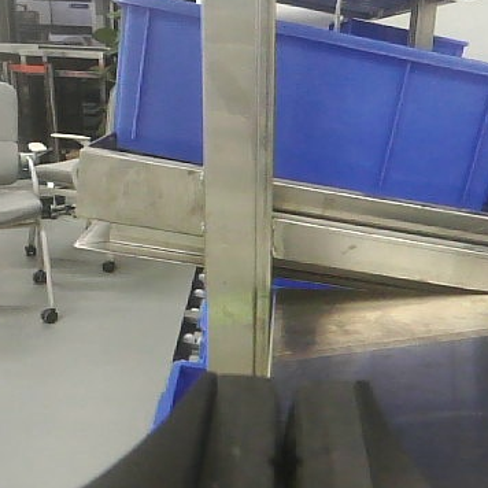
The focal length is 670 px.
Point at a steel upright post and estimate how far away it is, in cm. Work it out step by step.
Pixel: (237, 169)
Endpoints: (203, 169), (272, 169)
Apparent span = 272 − 203 = 69 px
True span ≈ 6.2 cm
Depth = focal length × true span / apparent span = 670 × 6.2 / 69 = 60.2 cm
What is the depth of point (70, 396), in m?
1.937
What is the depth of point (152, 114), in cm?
75.4
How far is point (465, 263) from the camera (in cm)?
66.0
